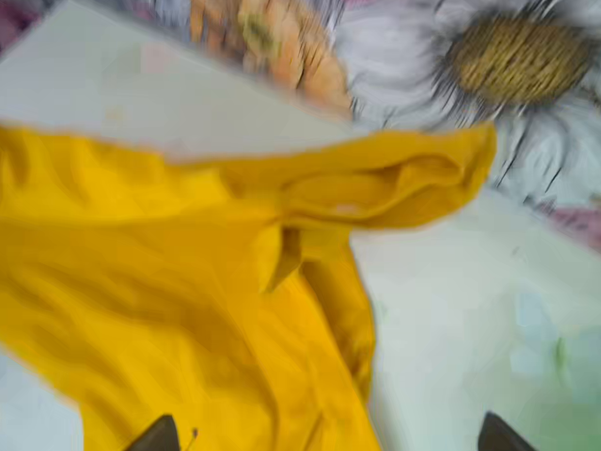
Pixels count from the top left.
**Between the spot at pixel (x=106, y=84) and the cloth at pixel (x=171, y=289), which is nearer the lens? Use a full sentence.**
Measured from the camera, the closer of the cloth at pixel (x=171, y=289) and the spot at pixel (x=106, y=84) is the cloth at pixel (x=171, y=289).

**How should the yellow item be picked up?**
Pinch a raised fold of the fabric and lift it gently.

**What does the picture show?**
A crumpled yellow piece of fabric lies on a pale surface with a floral print, with dark gripper tips at the bottom edge.

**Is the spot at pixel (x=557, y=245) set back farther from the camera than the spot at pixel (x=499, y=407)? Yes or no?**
yes

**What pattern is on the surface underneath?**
It has a floral print, including a large white flower with a yellow-brown center.

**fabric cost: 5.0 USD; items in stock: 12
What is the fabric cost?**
5.0 USD

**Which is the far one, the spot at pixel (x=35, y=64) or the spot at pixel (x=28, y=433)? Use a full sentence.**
Depth comparison of the spot at pixel (x=35, y=64) and the spot at pixel (x=28, y=433): the farther is the spot at pixel (x=35, y=64).

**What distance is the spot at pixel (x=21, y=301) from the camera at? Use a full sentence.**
The distance from the camera to the spot at pixel (x=21, y=301) is 343 mm.

